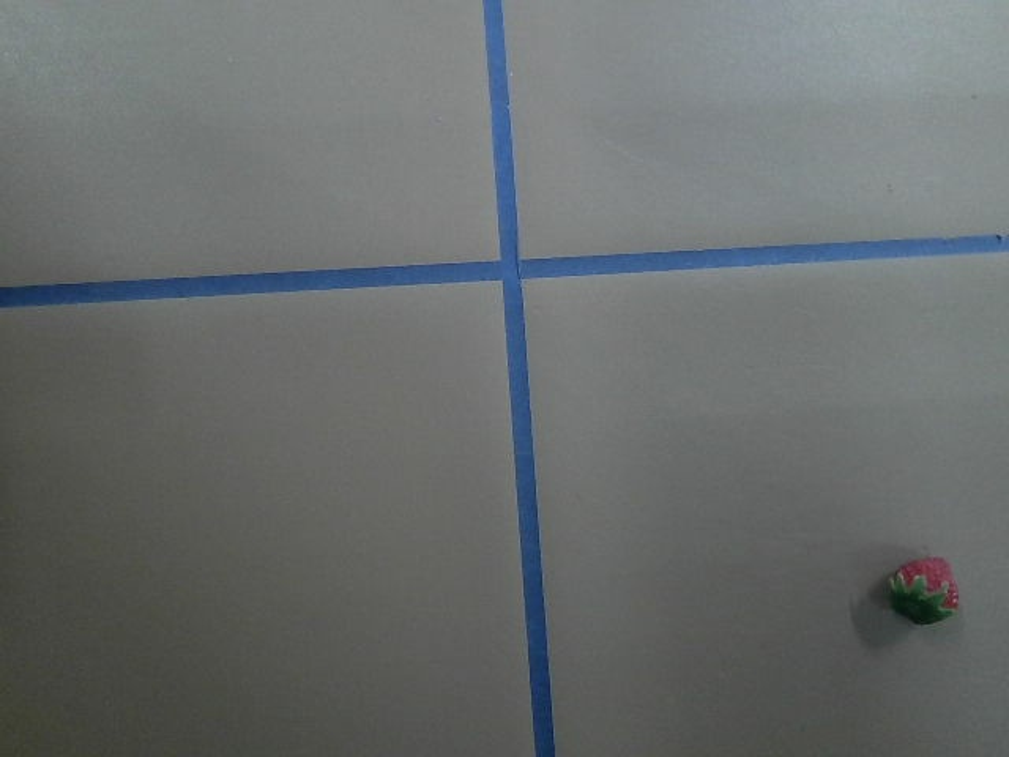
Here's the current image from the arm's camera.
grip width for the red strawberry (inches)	1.2
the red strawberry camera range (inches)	13.9
